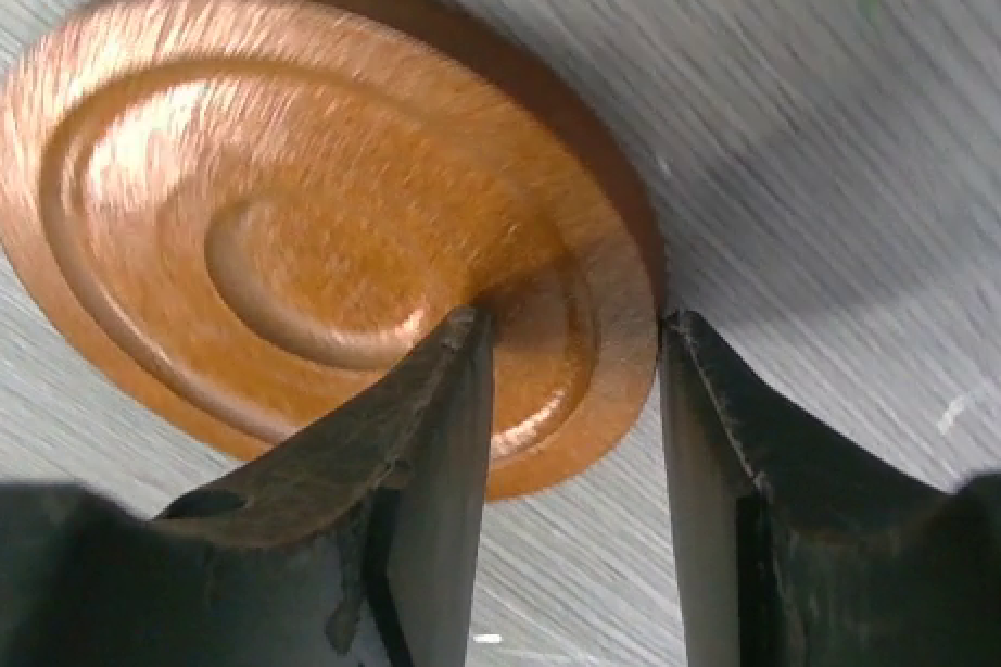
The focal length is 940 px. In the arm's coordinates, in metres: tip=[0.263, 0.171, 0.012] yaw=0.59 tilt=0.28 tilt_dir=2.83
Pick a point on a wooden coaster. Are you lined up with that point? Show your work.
Wooden coaster: pixel (294, 168)
Spot straight below the gripper: (573, 325)
Gap right in the picture ≈ -0.040 m
Gap up in the picture ≈ 0.029 m
Picture right, in the arm's axes = (cos(yaw), sin(yaw)) = (cos(0.59), sin(0.59)) = (0.831, 0.556)
Picture up, in the arm's axes = (-sin(yaw), cos(yaw)) = (-0.556, 0.831)
Move = gap right × picture right + gap up × picture up = -0.040 × (0.831, 0.556) + 0.029 × (-0.556, 0.831) = (-0.049, 0.002) m
New position = tip + move = (0.263, 0.171) + (-0.049, 0.002) = (0.214, 0.173) m
Length of the move = √((-0.049)² + 0.002²) = 0.049 m
Lined up (within 0.02 m)? 0.049 ≥ 0.02, so no
